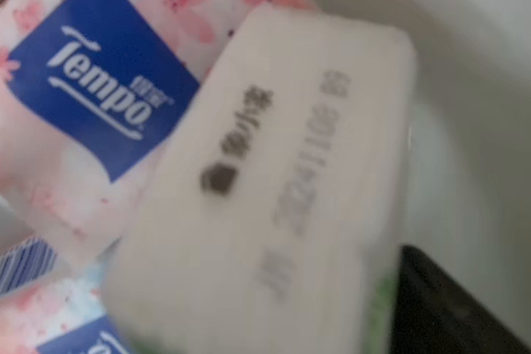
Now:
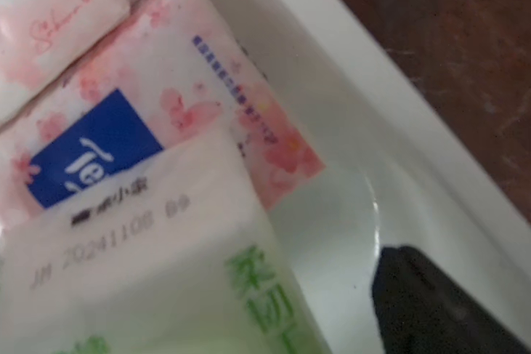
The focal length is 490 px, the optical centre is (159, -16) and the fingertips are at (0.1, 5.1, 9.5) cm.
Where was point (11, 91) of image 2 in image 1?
out of view
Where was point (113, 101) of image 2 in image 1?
out of view
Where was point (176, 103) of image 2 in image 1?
out of view
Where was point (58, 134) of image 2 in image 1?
[37, 23]
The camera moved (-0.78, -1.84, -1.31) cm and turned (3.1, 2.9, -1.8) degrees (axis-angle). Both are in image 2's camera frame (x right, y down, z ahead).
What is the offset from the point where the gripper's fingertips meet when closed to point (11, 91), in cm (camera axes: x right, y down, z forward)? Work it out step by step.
Same point in image 1: out of view, so can't triangulate
Depth by eye ~ 10.5 cm
Right of the camera ~ -3.2 cm
Down from the camera ~ 2.1 cm
Offset = (right, down, depth) - fingertips = (-3.2, 2.1, 10.5) - (0.1, 5.1, 9.5) = (-3.3, -3.0, 1.0) cm
Between the fingers? no
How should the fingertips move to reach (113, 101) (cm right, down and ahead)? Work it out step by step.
Same point in image 1: out of view, so can't triangulate
Depth by eye ~ 10.6 cm
Right of the camera = (x - centre x) * depth / focal length = (113 - 159) * 10.6 / 490 = -1.0 cm
Down from the camera = (y - centre y) * depth / focal length = (101 - (-16)) * 10.6 / 490 = 2.5 cm
Offset = (right, down, depth) - fingertips = (-1.0, 2.5, 10.6) - (0.1, 5.1, 9.5) = (-1.1, -2.6, 1.1) cm
Between the fingers? no
